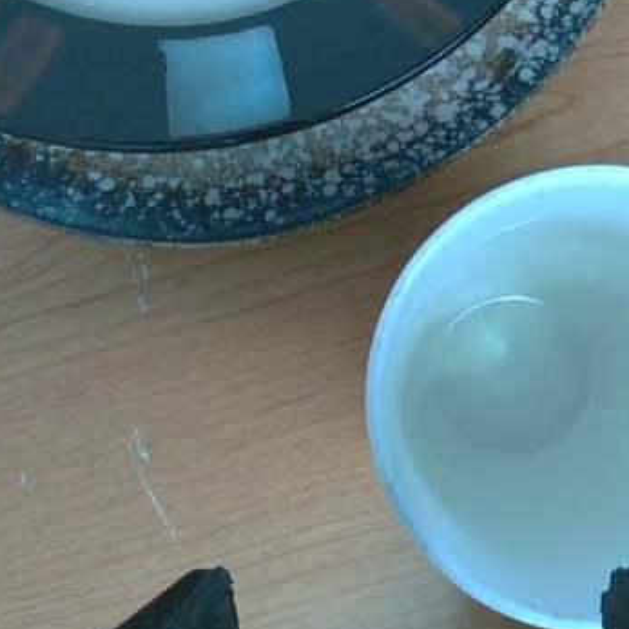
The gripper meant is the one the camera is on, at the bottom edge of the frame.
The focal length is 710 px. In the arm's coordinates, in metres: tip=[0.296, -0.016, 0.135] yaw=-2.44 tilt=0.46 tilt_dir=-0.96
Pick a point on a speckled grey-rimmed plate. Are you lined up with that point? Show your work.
Speckled grey-rimmed plate: at (294, 180)
Where the gripper would land: (411, 563)
Offset right in the picture ~ -0.031 m
Offset up in the picture ~ 0.088 m
Picture right, in the arm's axes = (cos(yaw), sin(yaw)) = (cos(-2.44), sin(-2.44)) = (-0.764, -0.645)
Picture up, in the arm's axes = (-sin(yaw), cos(yaw)) = (0.645, -0.764)
Move = offset right * picture right + offset up * picture up = -0.031 * (-0.764, -0.645) + 0.088 * (0.645, -0.764) = (0.080, -0.047) m
New position = tip + move = (0.296, -0.016) + (0.080, -0.047) = (0.376, -0.063) m
Distance to move = sqrt(0.080**2 + (-0.047)**2) = 0.093 m
Lined up (within 0.02 m)? 0.093 >= 0.02, so no
